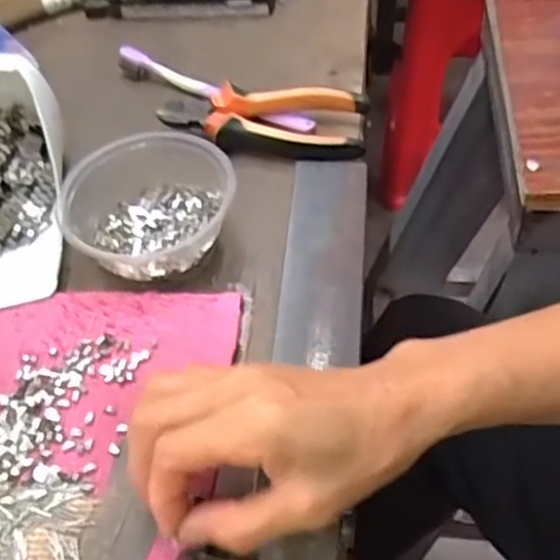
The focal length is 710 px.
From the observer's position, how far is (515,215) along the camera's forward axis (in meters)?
0.563

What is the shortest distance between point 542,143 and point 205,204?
269 mm

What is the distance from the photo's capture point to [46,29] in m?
0.639

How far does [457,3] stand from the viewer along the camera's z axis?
3.747 feet

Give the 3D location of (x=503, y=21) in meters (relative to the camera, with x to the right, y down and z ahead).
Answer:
(0.203, -0.236, 0.659)

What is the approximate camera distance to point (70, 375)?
0.394 metres

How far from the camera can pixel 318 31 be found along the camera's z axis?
62.0 cm

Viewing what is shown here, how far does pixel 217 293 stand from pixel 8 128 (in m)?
0.210

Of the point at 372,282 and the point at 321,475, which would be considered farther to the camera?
the point at 372,282

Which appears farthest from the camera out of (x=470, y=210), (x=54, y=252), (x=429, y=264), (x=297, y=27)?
(x=429, y=264)

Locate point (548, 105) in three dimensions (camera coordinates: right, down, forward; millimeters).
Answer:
(214, -140, 577)

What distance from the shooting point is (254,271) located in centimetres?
44.8

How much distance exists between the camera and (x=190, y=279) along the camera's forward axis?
441 millimetres

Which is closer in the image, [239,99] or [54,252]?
[54,252]

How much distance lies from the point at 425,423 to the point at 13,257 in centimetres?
29.1

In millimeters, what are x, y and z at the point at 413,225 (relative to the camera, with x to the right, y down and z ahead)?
(168, -69, 907)

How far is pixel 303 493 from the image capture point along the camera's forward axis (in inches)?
11.45

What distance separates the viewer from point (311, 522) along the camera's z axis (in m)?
0.294

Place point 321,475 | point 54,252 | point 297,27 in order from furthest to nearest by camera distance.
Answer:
point 297,27
point 54,252
point 321,475

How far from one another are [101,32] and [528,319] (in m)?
0.461

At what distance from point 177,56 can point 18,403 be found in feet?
1.118

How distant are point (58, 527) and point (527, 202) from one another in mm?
385

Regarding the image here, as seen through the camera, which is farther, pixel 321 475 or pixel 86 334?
pixel 86 334
